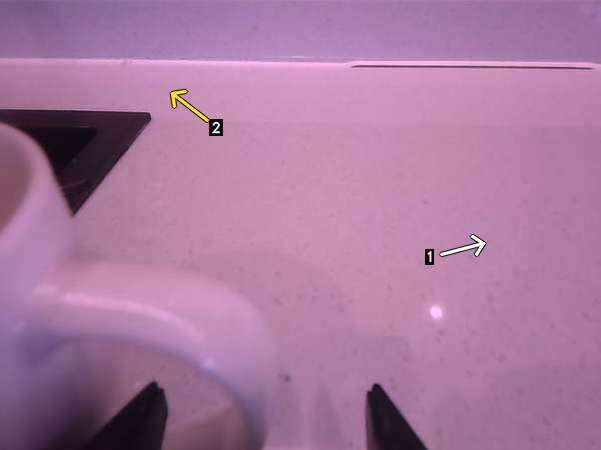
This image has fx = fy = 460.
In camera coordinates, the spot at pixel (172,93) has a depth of 351 mm.
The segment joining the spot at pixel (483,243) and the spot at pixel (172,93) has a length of 254 mm.
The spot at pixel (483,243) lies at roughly 204 mm from the camera.
